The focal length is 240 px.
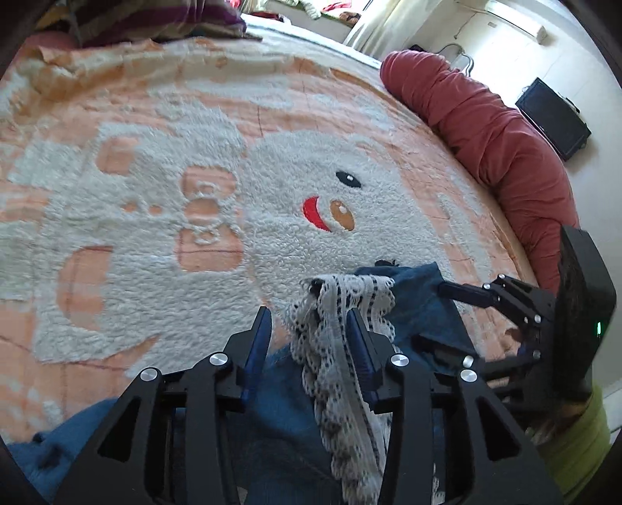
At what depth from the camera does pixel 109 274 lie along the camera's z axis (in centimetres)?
11.2

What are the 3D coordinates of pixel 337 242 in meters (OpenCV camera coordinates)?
(0.024, -0.012, 0.201)

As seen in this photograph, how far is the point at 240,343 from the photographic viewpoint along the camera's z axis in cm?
8.9

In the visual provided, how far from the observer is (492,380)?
11.2 cm

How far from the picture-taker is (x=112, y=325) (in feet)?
0.33

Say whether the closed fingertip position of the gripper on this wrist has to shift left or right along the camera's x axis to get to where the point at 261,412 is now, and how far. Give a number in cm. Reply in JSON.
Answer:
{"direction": "left", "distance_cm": 2.3}

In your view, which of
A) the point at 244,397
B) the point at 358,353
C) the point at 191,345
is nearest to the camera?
the point at 244,397

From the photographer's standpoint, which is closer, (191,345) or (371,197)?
(191,345)

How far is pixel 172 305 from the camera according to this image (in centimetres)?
12.4

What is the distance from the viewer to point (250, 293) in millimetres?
150

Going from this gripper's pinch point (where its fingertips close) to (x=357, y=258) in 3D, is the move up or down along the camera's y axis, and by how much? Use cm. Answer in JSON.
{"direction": "up", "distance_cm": 3.3}

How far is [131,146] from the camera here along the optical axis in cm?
16.0

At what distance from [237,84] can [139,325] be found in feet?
1.16

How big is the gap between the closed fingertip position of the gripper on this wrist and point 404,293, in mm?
89

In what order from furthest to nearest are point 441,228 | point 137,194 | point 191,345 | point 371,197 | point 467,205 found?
point 467,205 > point 441,228 > point 371,197 > point 137,194 > point 191,345

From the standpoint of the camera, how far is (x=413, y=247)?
24.6 centimetres

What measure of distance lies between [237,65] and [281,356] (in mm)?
421

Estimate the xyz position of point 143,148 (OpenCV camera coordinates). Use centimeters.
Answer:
(-15.3, -10.0, 16.6)

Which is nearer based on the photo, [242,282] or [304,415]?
[304,415]

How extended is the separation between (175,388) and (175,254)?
98 millimetres

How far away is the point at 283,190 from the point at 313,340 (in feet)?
0.46

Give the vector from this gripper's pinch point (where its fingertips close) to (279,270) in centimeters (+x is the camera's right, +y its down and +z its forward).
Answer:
(-2.0, -2.5, 3.6)

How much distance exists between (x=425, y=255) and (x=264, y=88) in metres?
0.34

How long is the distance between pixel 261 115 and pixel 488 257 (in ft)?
1.40

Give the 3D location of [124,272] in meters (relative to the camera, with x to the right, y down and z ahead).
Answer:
(-0.116, 0.010, 0.118)

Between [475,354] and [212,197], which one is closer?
[475,354]

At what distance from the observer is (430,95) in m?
0.56
